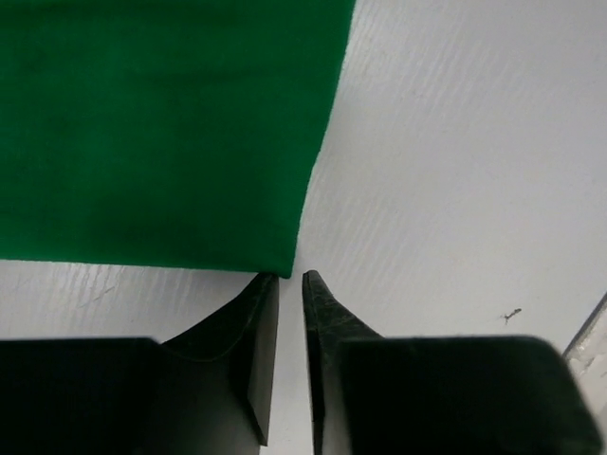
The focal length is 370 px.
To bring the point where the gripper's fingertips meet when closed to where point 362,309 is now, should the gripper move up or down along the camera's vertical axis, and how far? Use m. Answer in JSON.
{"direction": "down", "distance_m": 0.022}

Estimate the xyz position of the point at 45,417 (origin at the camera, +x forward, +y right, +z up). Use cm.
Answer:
(3.0, -2.1, -1.5)

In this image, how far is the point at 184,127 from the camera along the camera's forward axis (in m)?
0.12

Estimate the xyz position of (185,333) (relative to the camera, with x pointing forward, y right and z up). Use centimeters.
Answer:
(8.3, -2.7, -2.3)

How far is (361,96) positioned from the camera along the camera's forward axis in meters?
0.14

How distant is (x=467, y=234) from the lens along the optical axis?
18.5 centimetres

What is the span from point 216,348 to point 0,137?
0.319ft

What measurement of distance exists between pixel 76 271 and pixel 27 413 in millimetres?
119

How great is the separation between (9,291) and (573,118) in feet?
0.81

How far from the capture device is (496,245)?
194 mm

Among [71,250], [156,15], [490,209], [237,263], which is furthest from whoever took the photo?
[490,209]

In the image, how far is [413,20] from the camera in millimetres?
134

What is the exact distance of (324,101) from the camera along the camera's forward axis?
5.27 inches

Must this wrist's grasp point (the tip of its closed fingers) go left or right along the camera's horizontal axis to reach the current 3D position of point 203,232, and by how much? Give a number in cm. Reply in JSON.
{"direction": "left", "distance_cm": 3.3}

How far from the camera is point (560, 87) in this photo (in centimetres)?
16.6

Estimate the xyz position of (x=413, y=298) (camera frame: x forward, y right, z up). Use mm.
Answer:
(191, 55, -33)

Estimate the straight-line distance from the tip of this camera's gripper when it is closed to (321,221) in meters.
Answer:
0.03

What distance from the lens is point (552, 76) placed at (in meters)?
0.16

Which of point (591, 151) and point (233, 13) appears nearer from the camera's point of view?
point (233, 13)

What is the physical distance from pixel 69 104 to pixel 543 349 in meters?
0.13

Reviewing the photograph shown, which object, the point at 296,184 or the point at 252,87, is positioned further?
the point at 296,184

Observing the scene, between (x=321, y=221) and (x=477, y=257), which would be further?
(x=477, y=257)

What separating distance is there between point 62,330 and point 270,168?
0.10 meters

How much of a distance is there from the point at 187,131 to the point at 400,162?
0.09 m

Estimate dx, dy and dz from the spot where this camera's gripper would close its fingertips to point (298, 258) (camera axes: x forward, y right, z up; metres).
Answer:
(0.010, 0.002, 0.005)

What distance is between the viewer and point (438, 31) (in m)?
0.14

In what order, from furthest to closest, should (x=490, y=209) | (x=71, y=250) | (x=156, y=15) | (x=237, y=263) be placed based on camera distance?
(x=490, y=209) > (x=237, y=263) > (x=71, y=250) > (x=156, y=15)
